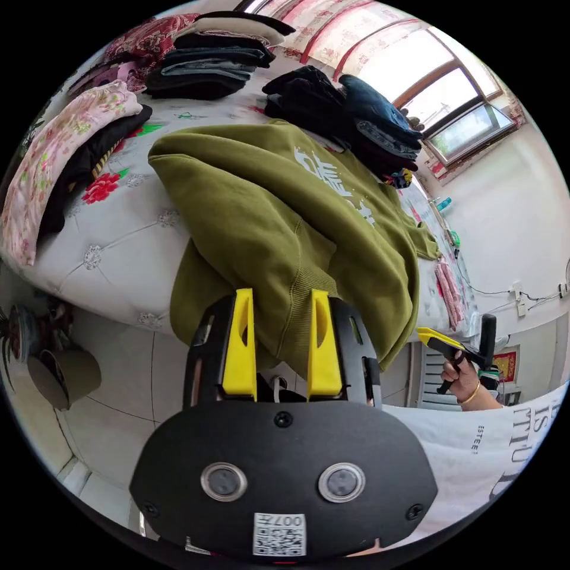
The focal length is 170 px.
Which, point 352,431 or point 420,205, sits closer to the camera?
point 352,431

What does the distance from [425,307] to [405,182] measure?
0.638 meters

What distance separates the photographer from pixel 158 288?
0.574 feet

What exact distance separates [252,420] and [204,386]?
2.7 centimetres

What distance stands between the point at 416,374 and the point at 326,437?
245.8 centimetres

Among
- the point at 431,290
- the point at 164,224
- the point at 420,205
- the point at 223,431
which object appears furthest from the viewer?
the point at 420,205

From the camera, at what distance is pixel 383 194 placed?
52.2 centimetres

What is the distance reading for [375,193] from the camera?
1.603 ft

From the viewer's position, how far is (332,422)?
0.148 feet

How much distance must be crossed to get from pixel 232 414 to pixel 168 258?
0.709ft

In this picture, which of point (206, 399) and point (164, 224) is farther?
point (164, 224)

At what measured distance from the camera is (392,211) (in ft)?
1.594

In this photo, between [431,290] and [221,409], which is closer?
[221,409]

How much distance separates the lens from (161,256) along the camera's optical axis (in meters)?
0.183

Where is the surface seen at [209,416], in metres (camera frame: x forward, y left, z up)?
(0.045, 0.028, -0.045)

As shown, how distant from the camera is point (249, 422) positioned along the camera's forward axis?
0.147ft

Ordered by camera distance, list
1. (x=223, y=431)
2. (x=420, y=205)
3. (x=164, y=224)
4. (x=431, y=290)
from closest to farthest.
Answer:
(x=223, y=431) → (x=164, y=224) → (x=431, y=290) → (x=420, y=205)

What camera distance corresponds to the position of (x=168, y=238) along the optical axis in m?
0.193

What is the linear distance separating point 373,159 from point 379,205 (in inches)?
14.61

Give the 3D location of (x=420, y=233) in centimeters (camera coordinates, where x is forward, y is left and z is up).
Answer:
(56.7, -58.0, 24.5)

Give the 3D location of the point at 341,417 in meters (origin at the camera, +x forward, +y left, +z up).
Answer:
(0.046, -0.019, -0.045)

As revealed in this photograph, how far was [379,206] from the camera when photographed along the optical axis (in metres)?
0.450

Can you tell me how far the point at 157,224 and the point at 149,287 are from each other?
9.6 centimetres
